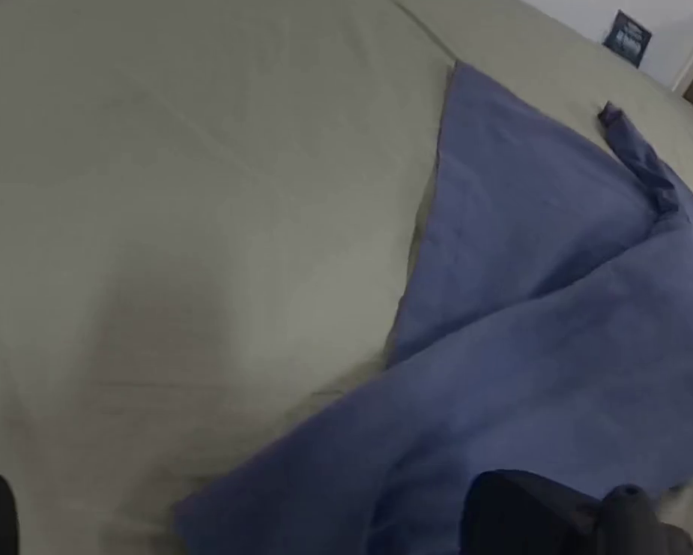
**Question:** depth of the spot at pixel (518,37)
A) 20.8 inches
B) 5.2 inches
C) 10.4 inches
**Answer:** A

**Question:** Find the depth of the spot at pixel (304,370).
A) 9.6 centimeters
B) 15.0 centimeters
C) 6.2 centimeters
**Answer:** B

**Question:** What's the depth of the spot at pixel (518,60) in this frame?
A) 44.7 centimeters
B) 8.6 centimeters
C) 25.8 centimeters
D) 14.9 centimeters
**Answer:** A

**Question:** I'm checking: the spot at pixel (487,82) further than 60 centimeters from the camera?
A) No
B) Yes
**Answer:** A

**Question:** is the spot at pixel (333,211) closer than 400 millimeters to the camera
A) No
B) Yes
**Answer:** B

